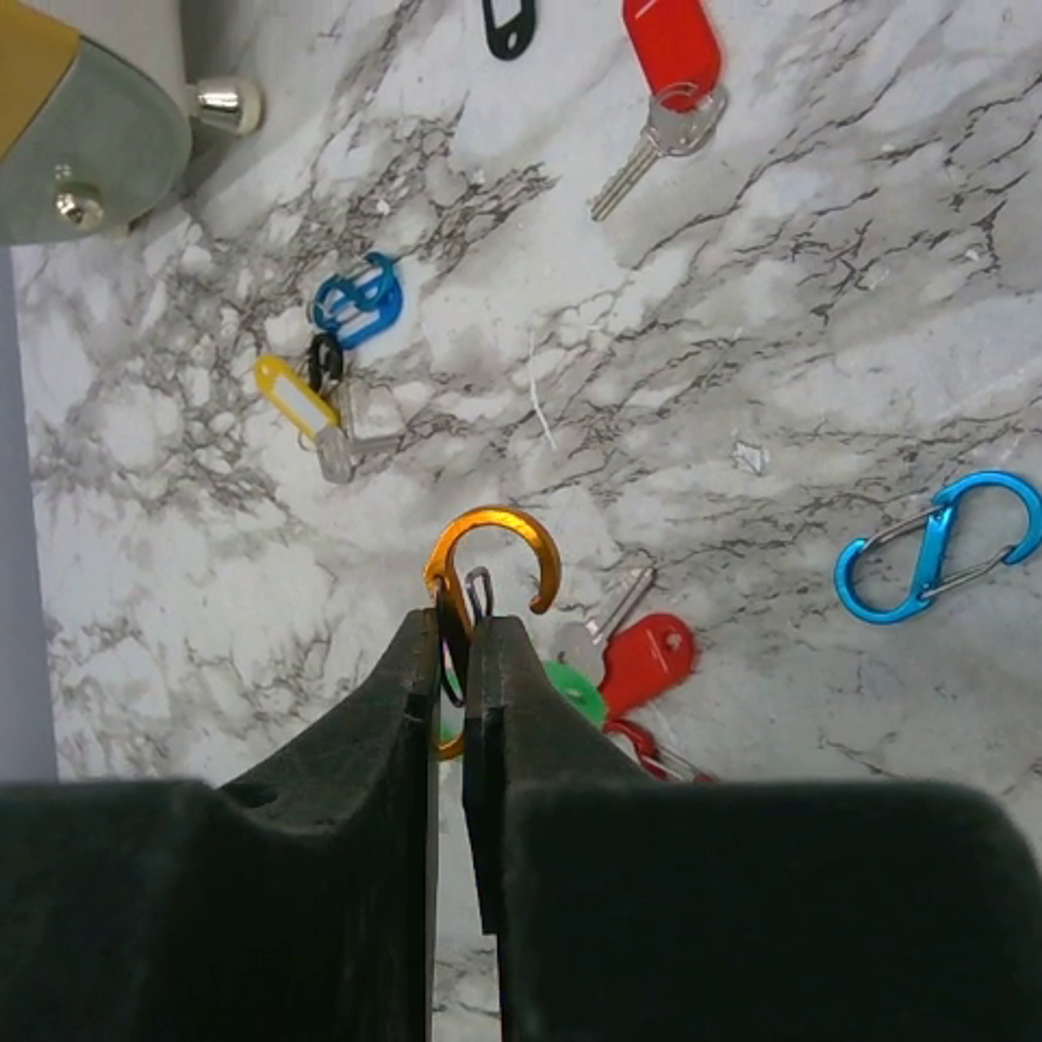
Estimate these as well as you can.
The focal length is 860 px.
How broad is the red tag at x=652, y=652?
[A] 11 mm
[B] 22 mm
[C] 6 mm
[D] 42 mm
B
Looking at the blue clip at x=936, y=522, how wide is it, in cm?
1.9 cm
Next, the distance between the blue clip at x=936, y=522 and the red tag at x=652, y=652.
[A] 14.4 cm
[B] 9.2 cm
B
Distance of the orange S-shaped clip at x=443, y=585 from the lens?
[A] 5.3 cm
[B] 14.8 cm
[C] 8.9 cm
B
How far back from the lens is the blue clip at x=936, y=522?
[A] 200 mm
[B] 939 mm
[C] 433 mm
A
